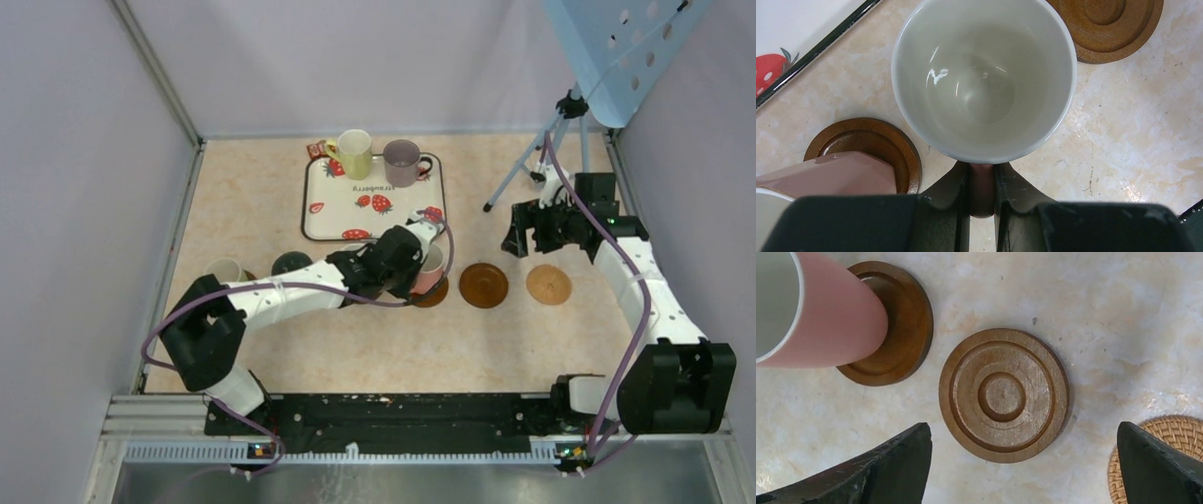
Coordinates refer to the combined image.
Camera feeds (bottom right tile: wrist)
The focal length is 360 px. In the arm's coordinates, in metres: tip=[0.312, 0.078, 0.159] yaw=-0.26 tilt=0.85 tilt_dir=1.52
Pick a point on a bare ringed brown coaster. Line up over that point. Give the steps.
Bare ringed brown coaster: pixel (1003, 395)
Where the gripper would land: (1068, 399)
Gap right in the image ~ -0.054 m
Gap up in the image ~ 0.000 m
Image right, in the arm's axes = (cos(yaw), sin(yaw)) = (cos(-0.26), sin(-0.26)) = (0.966, -0.257)
Image up, in the arm's axes = (-sin(yaw), cos(yaw)) = (0.257, 0.966)
Move = gap right * image right + gap up * image up = -0.054 * (0.966, -0.257) + 0.000 * (0.257, 0.966) = (-0.052, 0.014) m
Goal = tip + move = (0.312, 0.078) + (-0.052, 0.014) = (0.260, 0.092) m
Length of the move = sqrt((-0.052)**2 + 0.014**2) = 0.054 m
Lined up before moving (within 0.02 m)? 0.054 >= 0.02, so no
